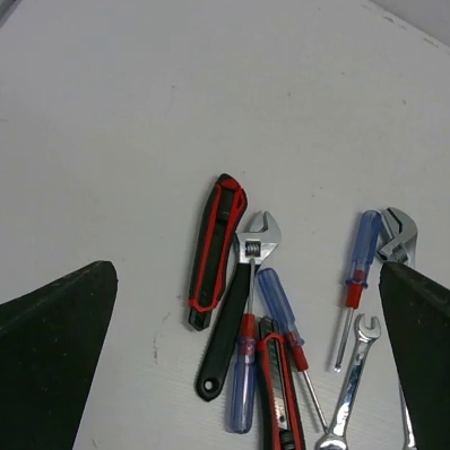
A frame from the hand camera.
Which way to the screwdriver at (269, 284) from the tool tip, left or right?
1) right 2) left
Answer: 1)
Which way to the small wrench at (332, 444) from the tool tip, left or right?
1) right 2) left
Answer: 1)
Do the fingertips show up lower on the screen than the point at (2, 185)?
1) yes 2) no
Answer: 1)
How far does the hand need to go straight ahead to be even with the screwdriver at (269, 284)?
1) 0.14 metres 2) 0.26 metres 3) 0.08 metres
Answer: 1)
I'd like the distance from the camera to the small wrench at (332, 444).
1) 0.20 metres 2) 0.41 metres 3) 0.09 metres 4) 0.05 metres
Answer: 2)
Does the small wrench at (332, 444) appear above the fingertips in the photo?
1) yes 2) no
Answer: 2)
